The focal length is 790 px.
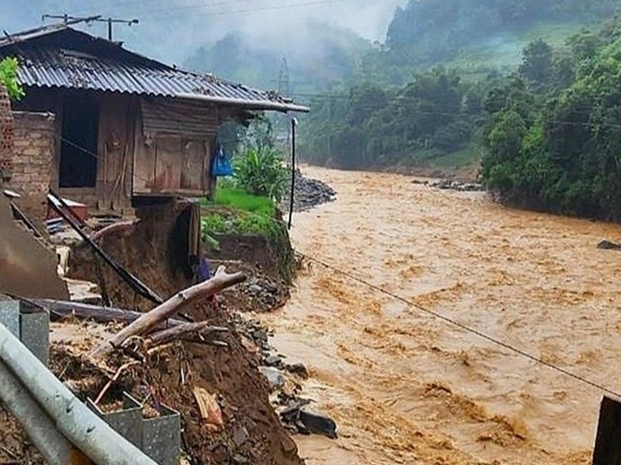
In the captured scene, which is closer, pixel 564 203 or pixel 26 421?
pixel 26 421

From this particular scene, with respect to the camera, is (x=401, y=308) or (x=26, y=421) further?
(x=401, y=308)

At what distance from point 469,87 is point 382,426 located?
54.3m

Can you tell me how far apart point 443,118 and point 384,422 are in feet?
169

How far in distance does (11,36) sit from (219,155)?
5.40 meters

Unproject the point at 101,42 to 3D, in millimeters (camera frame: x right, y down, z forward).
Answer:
(-4110, -3739, 15024)

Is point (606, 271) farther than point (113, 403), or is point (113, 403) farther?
point (606, 271)

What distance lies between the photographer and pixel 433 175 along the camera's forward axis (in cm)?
5906

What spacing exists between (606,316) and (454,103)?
44.5m

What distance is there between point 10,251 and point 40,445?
4.31 m

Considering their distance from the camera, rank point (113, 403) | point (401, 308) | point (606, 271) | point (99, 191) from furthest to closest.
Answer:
point (606, 271)
point (401, 308)
point (99, 191)
point (113, 403)

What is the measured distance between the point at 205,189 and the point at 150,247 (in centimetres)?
154

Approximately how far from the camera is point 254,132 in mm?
43489

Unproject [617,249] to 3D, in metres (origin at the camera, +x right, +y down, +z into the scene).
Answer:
(10.30, 0.56, 27.75)

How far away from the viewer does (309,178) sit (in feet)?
171

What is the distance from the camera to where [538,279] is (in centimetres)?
2271

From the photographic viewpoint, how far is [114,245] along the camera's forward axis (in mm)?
13157

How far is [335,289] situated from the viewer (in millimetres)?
21407

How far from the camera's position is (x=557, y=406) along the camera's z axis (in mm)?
13564

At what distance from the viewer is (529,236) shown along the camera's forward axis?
30.5 m

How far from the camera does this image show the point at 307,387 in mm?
13147

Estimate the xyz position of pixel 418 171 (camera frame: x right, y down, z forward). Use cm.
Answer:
(818, -467, 6114)

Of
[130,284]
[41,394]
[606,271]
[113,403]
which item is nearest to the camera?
[41,394]
